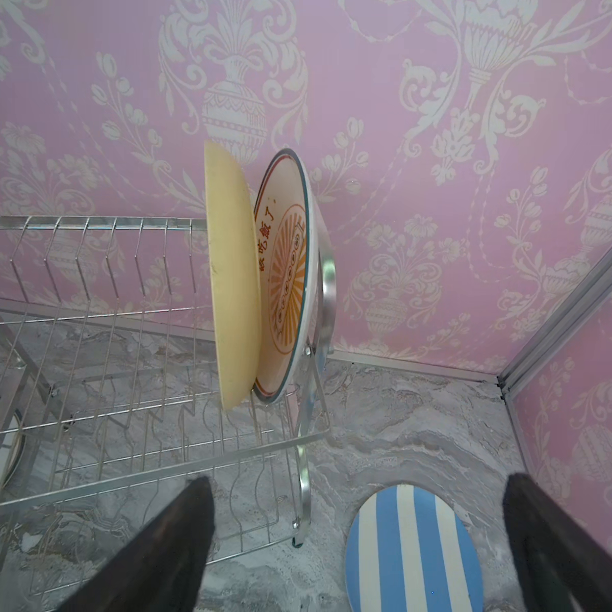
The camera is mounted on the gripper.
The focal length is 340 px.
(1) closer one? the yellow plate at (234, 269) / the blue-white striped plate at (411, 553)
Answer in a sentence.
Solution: The yellow plate is nearer.
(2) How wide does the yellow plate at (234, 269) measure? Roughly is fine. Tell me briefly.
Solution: Approximately 1 inch.
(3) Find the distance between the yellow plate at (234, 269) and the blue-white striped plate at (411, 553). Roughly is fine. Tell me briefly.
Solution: 20 inches
